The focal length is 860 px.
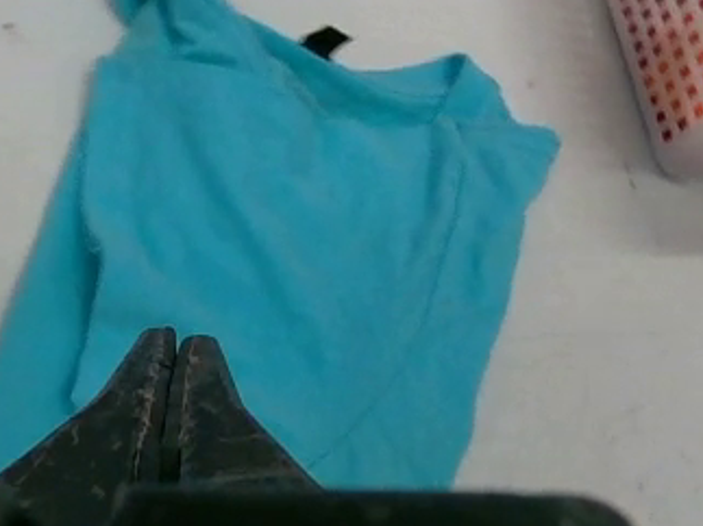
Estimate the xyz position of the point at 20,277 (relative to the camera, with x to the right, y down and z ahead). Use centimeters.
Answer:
(-12.7, 0.5, 31.5)

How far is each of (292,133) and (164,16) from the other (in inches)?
2.96

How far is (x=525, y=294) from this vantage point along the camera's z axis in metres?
0.417

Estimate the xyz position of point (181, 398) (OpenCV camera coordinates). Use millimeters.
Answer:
(-22, 18, 108)

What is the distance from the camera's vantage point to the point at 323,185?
377 mm

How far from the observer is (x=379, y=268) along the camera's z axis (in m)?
0.376

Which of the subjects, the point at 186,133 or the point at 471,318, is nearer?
the point at 186,133

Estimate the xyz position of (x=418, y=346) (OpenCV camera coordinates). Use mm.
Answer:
(27, 35, 370)

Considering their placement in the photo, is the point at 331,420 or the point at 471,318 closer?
the point at 331,420

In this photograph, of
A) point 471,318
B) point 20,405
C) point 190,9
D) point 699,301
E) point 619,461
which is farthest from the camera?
point 699,301

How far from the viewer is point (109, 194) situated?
0.332m

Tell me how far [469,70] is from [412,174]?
67 millimetres

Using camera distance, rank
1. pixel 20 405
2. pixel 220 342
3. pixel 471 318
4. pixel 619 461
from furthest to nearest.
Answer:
pixel 619 461
pixel 471 318
pixel 220 342
pixel 20 405

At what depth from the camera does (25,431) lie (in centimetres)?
29.2

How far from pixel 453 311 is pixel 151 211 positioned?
138 millimetres

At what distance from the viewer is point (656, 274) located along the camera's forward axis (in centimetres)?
45.6

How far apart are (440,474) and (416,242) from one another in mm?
101

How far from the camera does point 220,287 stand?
1.115 feet

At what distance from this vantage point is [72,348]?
0.310 metres

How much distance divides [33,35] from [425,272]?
0.650ft

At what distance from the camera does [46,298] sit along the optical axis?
311 millimetres

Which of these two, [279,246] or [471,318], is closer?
[279,246]

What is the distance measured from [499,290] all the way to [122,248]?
0.170 meters
